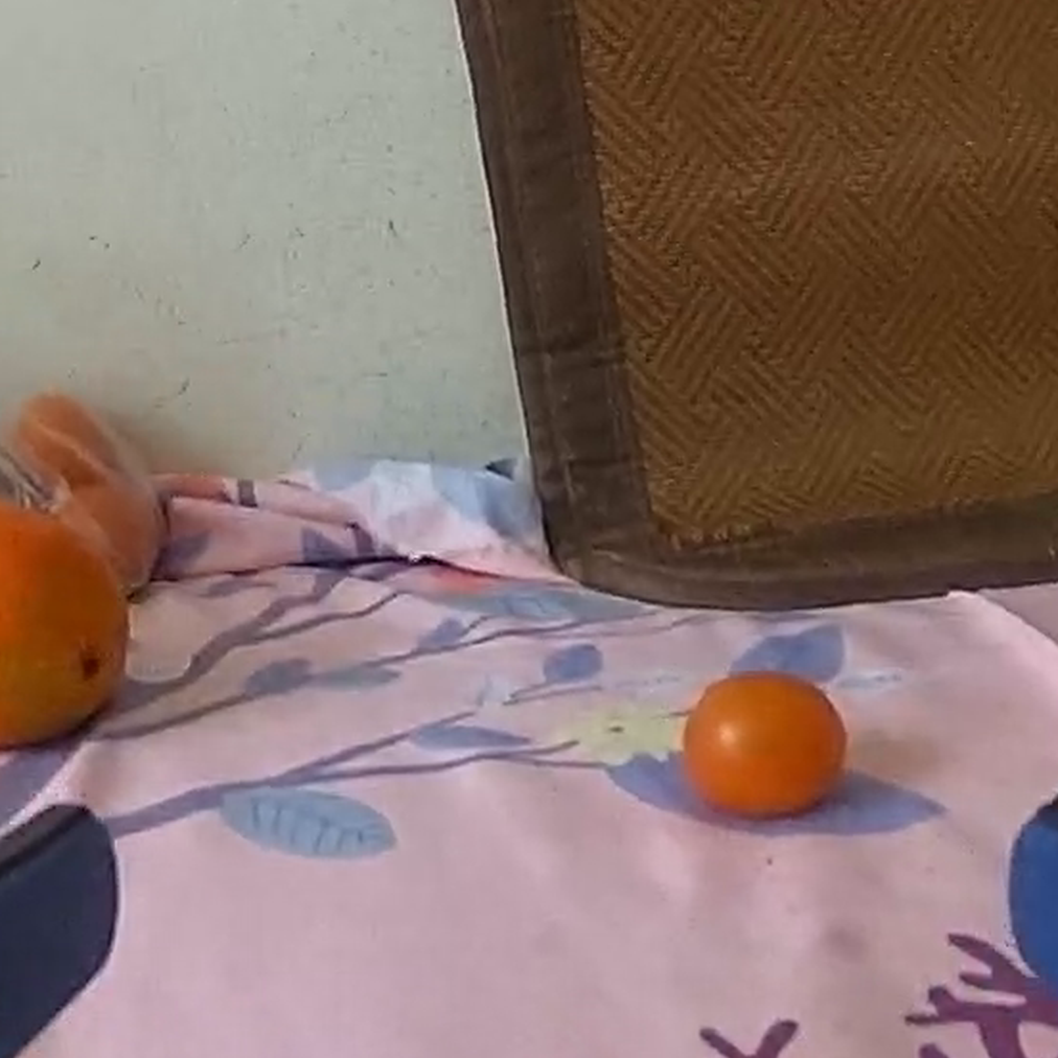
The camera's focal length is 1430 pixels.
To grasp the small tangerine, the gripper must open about 3 cm.
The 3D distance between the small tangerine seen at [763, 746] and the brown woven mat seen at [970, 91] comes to 29 cm.
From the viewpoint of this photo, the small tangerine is 28 cm away.
